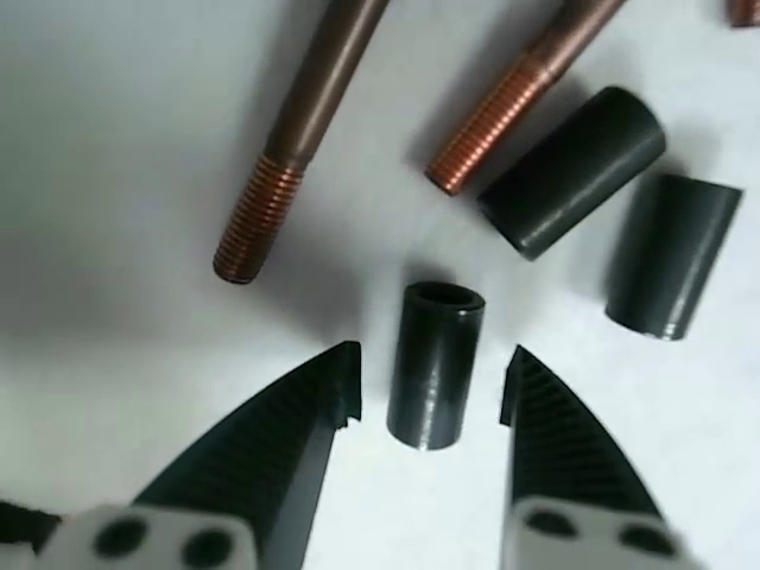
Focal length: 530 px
real length of the black sleeve (inches)? 1.5 inches.
How wide is the black sleeve, so I know how far to open the claw (inches)? 0.7 inches.
Estimate depth: the black sleeve. [inches] 4.5 inches.
